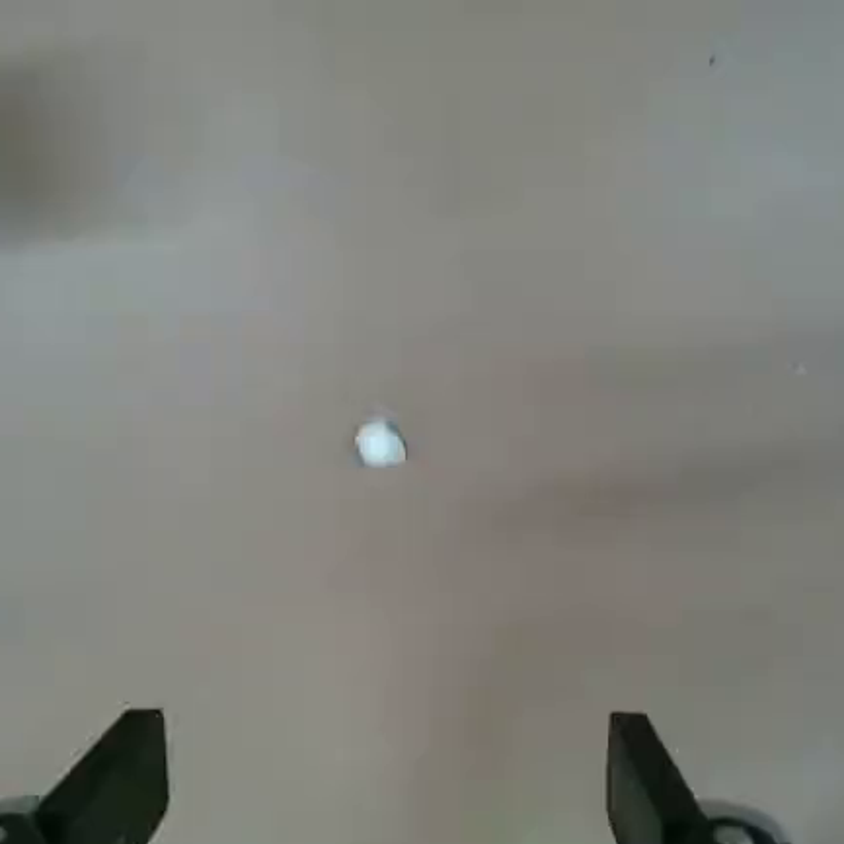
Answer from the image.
measured fingertip distance to the small white scrap at pixel (379, 439): 0.405 m.
